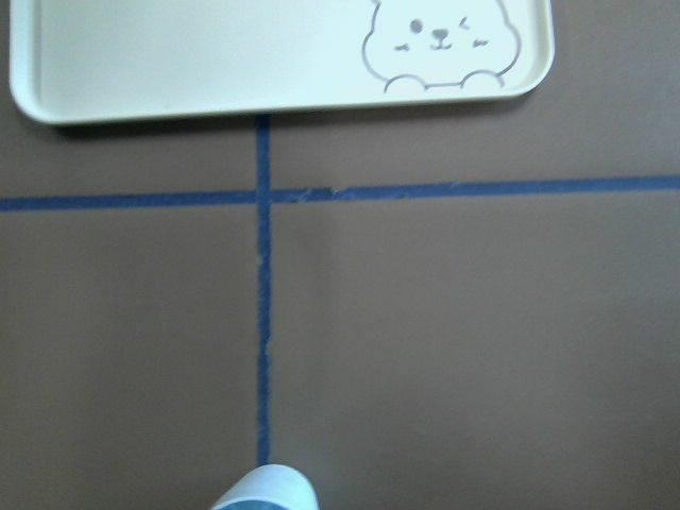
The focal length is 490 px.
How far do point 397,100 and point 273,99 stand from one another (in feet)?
0.288

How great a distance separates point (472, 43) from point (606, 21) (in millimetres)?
100

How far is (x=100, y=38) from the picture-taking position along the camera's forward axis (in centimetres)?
35.5

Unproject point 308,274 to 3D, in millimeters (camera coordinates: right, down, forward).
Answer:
(-23, 15, 341)

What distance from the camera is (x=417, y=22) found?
1.162 ft

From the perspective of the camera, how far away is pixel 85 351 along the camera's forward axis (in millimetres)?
337

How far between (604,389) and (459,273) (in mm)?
125

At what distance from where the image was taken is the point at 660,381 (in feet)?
1.097

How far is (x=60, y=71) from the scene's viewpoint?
0.352m

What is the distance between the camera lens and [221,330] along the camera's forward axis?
0.338 metres

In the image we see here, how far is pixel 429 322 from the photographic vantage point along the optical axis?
338mm

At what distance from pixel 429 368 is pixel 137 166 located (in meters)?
0.248

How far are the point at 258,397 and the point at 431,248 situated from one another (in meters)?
0.157

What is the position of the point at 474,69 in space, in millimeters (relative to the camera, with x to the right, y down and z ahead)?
(95, -131, 351)

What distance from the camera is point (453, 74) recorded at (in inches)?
13.79

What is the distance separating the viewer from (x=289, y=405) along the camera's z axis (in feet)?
1.095

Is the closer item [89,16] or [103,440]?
[103,440]

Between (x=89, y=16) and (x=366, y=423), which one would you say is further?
(x=89, y=16)

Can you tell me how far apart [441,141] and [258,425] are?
0.767 ft

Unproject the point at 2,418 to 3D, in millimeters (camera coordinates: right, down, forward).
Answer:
(-231, 113, 334)
